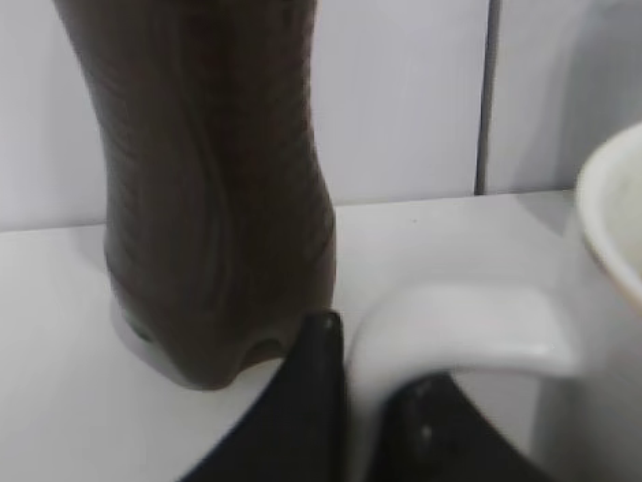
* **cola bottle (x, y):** 201,139
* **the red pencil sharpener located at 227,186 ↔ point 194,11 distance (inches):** no red pencil sharpener visible
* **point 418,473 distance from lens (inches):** 2.9
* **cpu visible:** 0
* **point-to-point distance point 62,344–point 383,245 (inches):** 4.2
